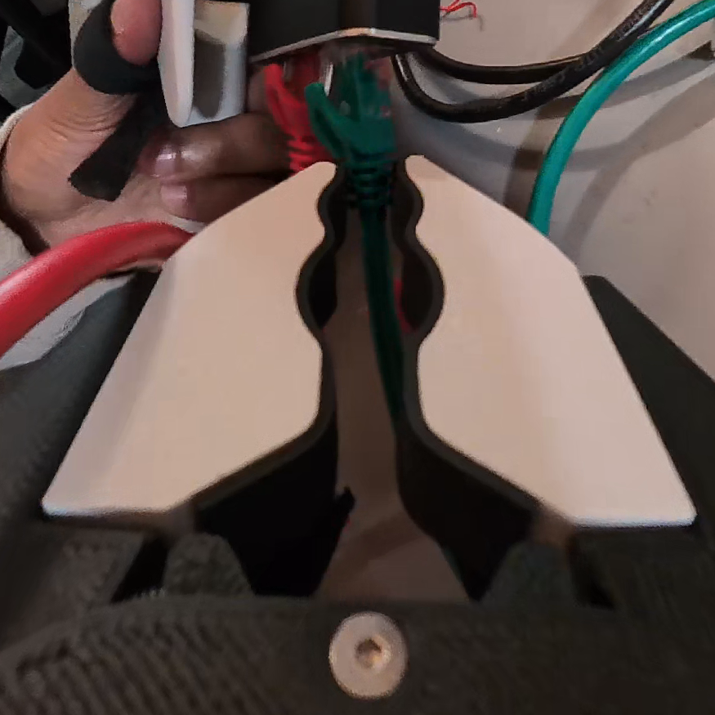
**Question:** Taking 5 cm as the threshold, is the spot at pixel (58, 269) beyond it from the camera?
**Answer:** yes

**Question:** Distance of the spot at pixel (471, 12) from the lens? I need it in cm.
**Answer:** 22.5 cm

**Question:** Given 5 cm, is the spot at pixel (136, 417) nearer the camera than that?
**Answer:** no

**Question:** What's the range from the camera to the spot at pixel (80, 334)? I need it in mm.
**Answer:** 87 mm

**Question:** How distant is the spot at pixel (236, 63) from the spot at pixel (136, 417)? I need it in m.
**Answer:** 0.153 m

